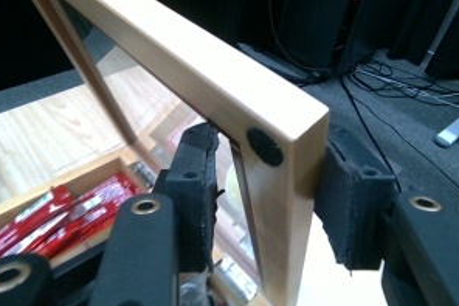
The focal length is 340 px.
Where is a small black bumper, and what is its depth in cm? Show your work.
Position in the image: (264, 146)
Opposite edges: (248, 130), (282, 164)
Size in the image = sqrt((282 - 248)^2 + (164 - 130)^2) = 48 px
Actual size: about 1.1 cm
Distance = focal length * actual size / size in the image = 340 * 1.1 / 48 = 7.8 cm
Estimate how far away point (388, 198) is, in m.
0.073
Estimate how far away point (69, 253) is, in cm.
26.7
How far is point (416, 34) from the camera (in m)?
1.925
